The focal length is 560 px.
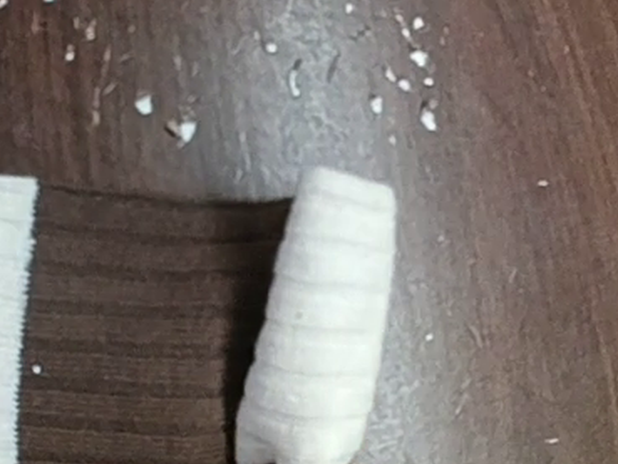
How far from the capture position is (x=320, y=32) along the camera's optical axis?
11.4 centimetres

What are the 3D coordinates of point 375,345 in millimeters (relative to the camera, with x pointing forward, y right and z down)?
(91, 11, 19)

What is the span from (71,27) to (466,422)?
4.58 inches

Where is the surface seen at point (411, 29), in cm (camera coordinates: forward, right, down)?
(12.2, 2.4, -4.6)

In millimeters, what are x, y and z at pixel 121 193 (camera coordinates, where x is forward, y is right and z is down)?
(96, -33, -7)

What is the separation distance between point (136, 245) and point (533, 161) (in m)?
0.095

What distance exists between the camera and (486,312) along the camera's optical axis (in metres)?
0.122

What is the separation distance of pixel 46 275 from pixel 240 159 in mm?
42

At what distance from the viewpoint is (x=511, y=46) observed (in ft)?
0.436

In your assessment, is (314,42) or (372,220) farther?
(314,42)

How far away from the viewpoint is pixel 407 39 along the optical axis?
12.1 centimetres

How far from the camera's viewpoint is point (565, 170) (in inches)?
5.33

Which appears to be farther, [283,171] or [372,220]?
[283,171]

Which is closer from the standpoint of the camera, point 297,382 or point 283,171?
point 297,382

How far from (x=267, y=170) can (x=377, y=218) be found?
28 mm

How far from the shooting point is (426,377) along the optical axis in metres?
0.115

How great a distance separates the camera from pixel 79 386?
0.294 ft

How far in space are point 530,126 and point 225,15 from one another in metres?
0.079

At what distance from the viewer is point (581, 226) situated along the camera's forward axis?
0.446 feet

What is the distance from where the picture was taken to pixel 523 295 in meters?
0.127

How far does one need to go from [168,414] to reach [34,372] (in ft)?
0.081
